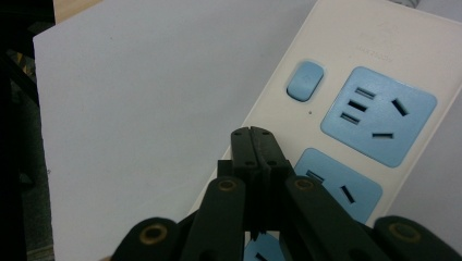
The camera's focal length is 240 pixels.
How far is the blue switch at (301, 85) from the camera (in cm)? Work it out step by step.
Actual size ≈ 1.9 cm
Opposite edges: (293, 98), (315, 63)
Apparent size = √((315 - 293)² + (98 - 63)²) = 41 px
Depth = focal length × actual size / apparent size = 240 × 1.9 / 41 = 11.1 cm
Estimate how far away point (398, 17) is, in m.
0.10
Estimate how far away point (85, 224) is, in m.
0.16
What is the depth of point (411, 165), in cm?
9.3
